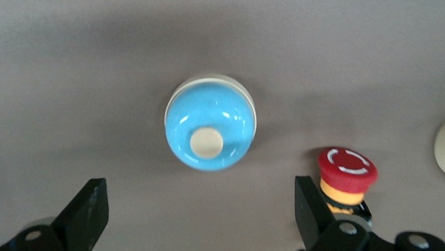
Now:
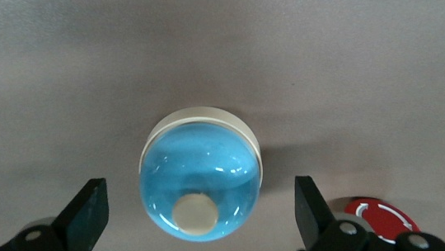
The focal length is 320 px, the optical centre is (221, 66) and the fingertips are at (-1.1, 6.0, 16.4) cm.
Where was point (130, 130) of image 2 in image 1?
[156, 92]
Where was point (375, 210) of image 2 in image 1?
[343, 154]
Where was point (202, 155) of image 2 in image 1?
[212, 104]
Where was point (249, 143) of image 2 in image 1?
[247, 101]
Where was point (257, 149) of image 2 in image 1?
[253, 108]
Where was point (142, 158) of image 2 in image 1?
[166, 111]
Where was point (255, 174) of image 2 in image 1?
[251, 124]
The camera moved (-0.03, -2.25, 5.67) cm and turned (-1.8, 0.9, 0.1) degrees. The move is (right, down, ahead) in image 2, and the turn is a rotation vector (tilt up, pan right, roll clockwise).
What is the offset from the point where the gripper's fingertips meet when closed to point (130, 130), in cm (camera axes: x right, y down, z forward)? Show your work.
In image 1: (156, 92)
Lens distortion: small
Without the rotation = (156, 92) rotated by (1.8, -0.9, -0.1) degrees = (151, 82)
Parallax in y = 82 - 130 = -48 px
Pixels from centre = 82 - 66 = 16 px
Depth = (focal length · move down - pixels from centre · move ahead) / parallax = (320 · (-2.25) - 16 · 5.67) / (-48) = (-720 - 90.72) / (-48) = -810.72 / (-48) = 16.9 cm
Right of the camera = (x - centre x) · depth / focal length = (130 - 221) · 16.9 / 320 = -4.8 cm
Down from the camera = (y - centre y) · depth / focal length = (130 - 66) · 16.9 / 320 = 3.4 cm
Offset = (right, down, depth) - fingertips = (-4.8, 3.4, 16.9) - (-1.1, 6.0, 16.4) = (-3.7, -2.6, 0.5) cm
Between the fingers? no
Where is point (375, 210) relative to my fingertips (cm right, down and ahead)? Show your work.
In image 1: (343, 154)
Lens distortion: small
Without the rotation = (343, 154) rotated by (1.8, -0.9, -0.1) degrees = (336, 143)
Parallax in y = 143 - 210 = -67 px
Pixels from centre = 143 - 66 = 77 px
Depth = (focal length · move down - pixels from centre · move ahead) / parallax = (320 · (-2.25) - 77 · 5.67) / (-67) = (-720 - 436.59) / (-67) = -1156.59 / (-67) = 17.3 cm
Right of the camera = (x - centre x) · depth / focal length = (375 - 221) · 17.3 / 320 = 8.3 cm
Down from the camera = (y - centre y) · depth / focal length = (210 - 66) · 17.3 / 320 = 7.8 cm
Offset = (right, down, depth) - fingertips = (8.3, 7.8, 17.3) - (-1.1, 6.0, 16.4) = (9.4, 1.8, 0.9) cm
Between the fingers? no
